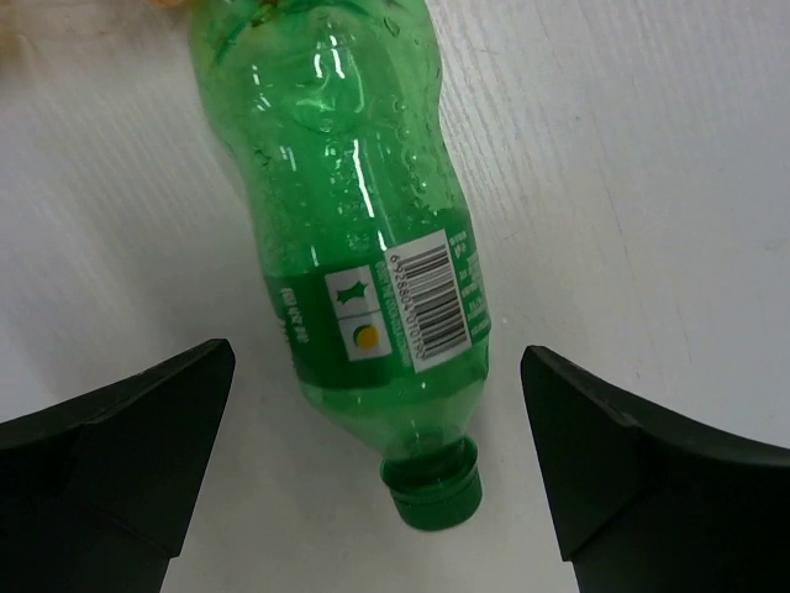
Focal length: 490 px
the green bottle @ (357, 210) sideways correction (millimeters) ... 2 to the left
depth reading for the green bottle (millimeters) ... 110
